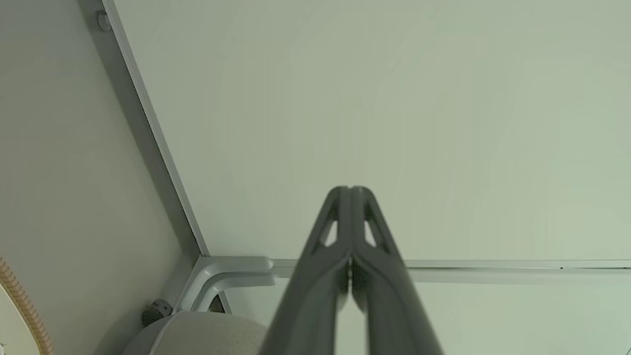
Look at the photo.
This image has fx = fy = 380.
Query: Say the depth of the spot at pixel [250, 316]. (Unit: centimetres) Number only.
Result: 109.9
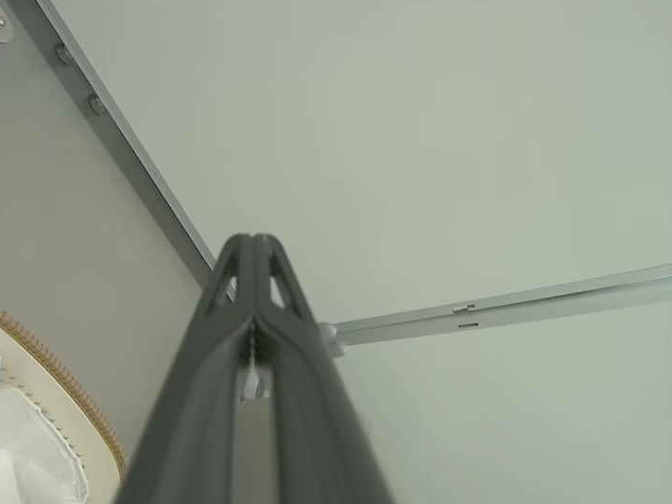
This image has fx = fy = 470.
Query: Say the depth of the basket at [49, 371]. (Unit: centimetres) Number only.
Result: 37.7
